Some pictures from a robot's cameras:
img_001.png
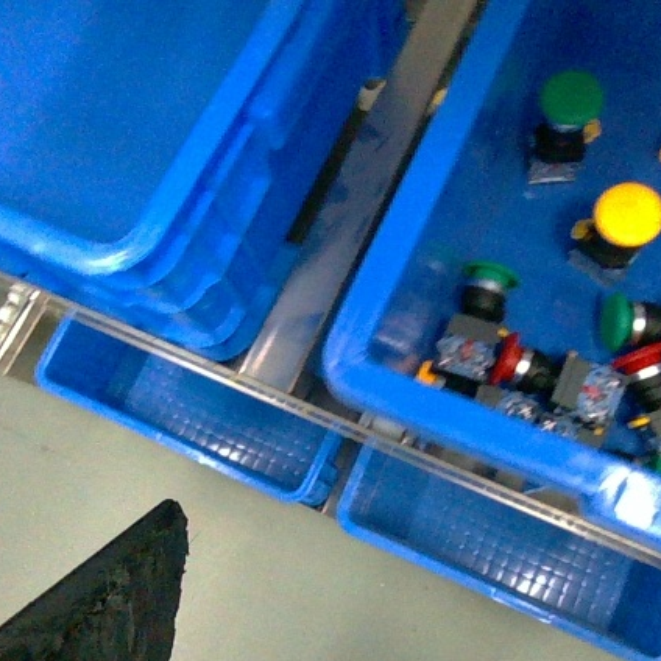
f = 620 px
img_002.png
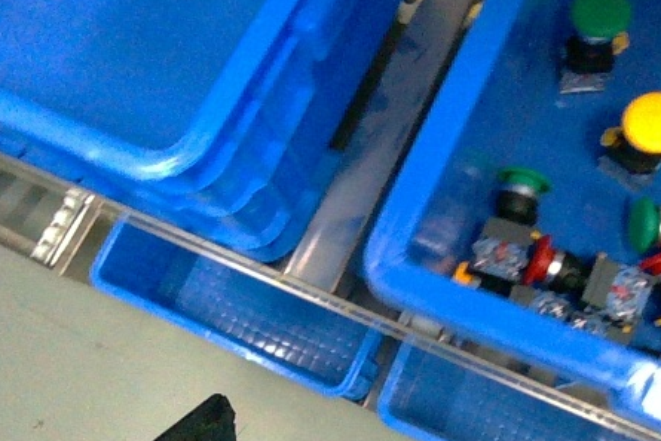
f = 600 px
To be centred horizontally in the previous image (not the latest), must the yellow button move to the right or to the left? Left.
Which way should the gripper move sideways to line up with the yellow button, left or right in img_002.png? Right.
